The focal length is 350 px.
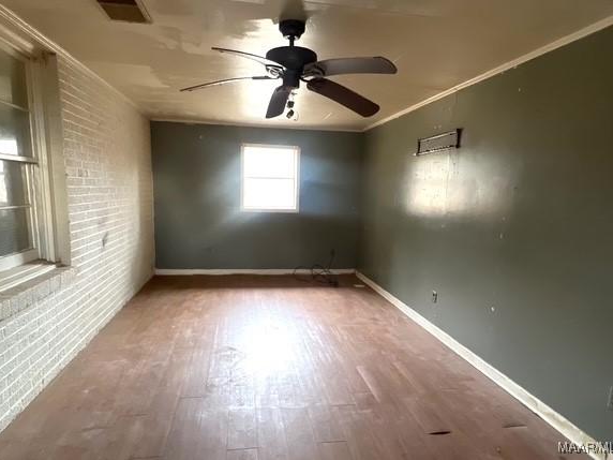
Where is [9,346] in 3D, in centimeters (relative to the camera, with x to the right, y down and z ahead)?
(-161, 63, 186)

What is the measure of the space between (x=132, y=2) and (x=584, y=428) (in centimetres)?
319

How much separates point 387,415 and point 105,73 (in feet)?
10.8

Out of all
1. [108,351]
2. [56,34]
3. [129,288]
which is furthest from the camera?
[129,288]

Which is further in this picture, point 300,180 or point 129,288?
point 300,180

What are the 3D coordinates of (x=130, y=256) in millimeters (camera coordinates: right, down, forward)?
(-2037, 309, 3996)

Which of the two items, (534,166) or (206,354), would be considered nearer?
(534,166)

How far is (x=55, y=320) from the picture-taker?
7.59 feet

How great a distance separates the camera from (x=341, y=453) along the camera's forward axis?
5.79ft

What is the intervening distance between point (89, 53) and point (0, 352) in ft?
6.43

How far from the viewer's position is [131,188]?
157 inches

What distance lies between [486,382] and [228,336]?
2066 mm

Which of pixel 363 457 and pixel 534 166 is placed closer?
pixel 363 457

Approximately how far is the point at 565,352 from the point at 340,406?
133 centimetres

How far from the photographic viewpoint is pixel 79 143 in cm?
267

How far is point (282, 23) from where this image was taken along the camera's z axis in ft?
6.07

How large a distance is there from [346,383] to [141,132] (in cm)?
389

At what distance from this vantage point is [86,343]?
2.79 meters

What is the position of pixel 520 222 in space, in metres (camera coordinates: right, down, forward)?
(1.40, -0.05, 2.29)

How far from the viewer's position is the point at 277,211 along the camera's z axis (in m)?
5.25

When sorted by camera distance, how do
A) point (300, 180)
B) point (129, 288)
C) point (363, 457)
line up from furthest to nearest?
1. point (300, 180)
2. point (129, 288)
3. point (363, 457)

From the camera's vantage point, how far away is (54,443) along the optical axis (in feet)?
5.78

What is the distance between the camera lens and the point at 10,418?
189 cm
